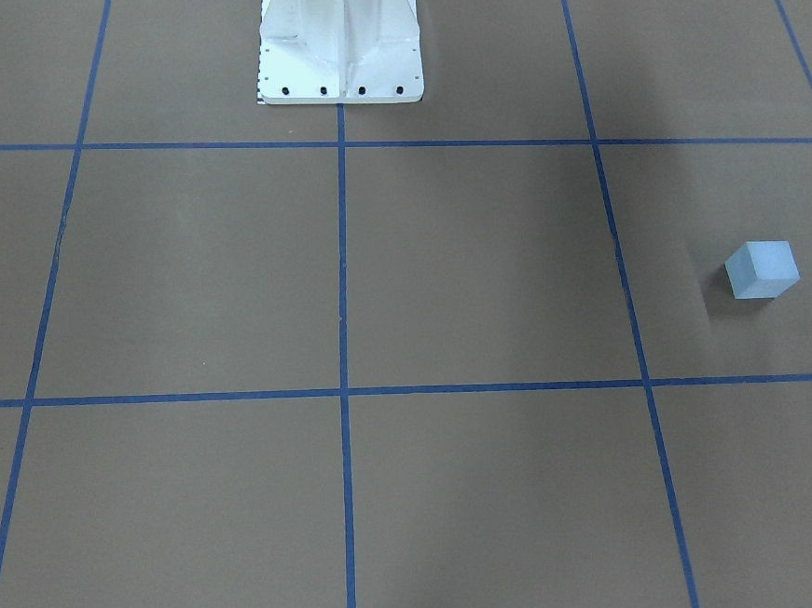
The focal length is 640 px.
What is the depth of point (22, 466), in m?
0.778
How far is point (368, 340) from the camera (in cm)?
86.1
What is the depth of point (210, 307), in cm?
87.5
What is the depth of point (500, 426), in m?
0.820
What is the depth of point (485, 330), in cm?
88.1
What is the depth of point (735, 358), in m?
0.879
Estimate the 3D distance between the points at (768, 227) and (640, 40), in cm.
40.0
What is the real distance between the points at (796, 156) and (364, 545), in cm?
89.6
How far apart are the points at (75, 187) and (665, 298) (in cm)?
86.5
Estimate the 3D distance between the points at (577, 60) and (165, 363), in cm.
82.3
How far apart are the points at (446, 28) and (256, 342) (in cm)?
65.1
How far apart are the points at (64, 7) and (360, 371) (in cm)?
81.2
